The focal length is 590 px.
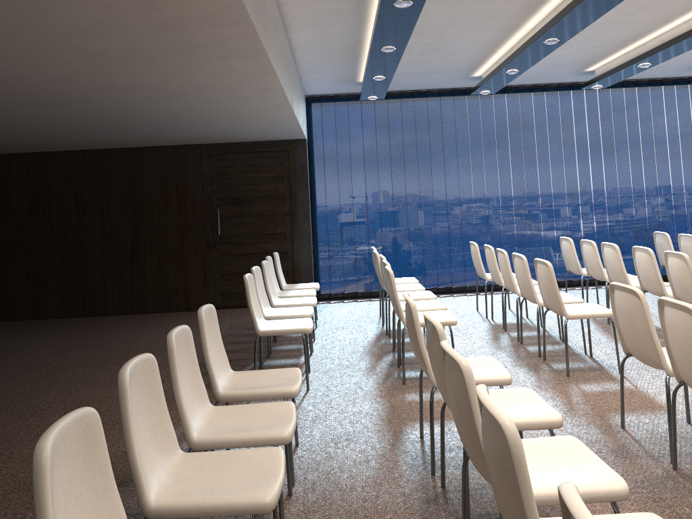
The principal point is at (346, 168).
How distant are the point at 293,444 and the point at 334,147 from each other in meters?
5.89

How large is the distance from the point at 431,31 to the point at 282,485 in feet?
15.8

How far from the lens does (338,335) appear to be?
6.54 m

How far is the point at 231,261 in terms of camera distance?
8.79 meters

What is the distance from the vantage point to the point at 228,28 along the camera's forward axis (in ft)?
11.0

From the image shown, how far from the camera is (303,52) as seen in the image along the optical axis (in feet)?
21.7

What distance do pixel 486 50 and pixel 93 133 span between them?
482 cm

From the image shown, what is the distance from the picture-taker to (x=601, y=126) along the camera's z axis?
9168mm

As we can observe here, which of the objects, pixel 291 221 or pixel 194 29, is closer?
pixel 194 29

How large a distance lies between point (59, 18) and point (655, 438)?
4007 millimetres

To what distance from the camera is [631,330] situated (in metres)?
3.30

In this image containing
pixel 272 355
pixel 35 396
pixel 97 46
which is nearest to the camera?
pixel 97 46

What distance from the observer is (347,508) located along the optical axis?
2.79 meters

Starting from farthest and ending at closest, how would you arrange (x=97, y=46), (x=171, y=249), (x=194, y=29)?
(x=171, y=249), (x=97, y=46), (x=194, y=29)

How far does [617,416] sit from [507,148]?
19.0 feet

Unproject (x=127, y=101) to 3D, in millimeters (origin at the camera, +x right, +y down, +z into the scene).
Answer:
(-1959, -600, 5306)

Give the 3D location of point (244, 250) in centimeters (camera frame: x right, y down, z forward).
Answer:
(-150, 122, 878)

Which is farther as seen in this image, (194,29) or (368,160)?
(368,160)

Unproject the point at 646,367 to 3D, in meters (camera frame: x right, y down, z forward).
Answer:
(2.42, 1.61, 4.77)

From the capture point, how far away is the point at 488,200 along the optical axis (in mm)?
9073

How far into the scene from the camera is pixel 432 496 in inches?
113

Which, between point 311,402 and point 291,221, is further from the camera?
point 291,221

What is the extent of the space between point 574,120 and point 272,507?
336 inches
